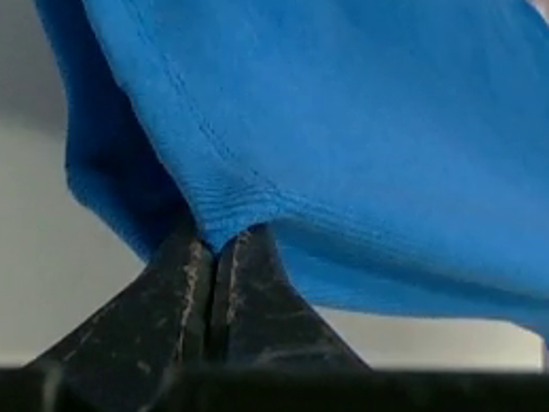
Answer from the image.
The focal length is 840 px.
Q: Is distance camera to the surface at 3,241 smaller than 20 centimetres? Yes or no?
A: No.
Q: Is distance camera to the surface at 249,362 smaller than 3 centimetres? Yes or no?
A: No.
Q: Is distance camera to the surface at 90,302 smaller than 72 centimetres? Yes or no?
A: Yes.
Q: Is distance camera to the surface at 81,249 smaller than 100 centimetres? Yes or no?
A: Yes.
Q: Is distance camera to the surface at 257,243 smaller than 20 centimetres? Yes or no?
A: Yes.
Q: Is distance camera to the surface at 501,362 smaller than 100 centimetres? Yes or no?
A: Yes.
